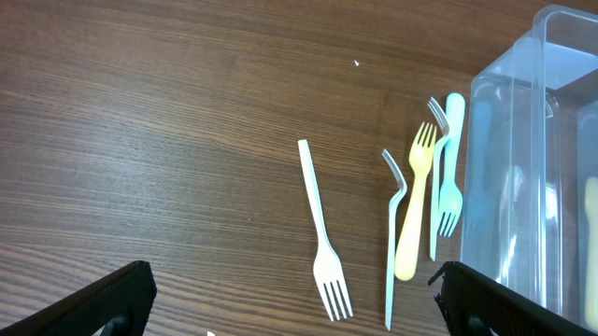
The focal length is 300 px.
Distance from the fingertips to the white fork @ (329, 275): 7.7 inches.
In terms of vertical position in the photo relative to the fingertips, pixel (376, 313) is further down.
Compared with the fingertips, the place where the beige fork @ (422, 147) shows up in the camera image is higher.
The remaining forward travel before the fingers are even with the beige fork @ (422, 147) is 8.8 inches.
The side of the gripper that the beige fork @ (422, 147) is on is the right.
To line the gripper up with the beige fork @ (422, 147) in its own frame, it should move 5.1 inches to the right and 1.9 inches down.
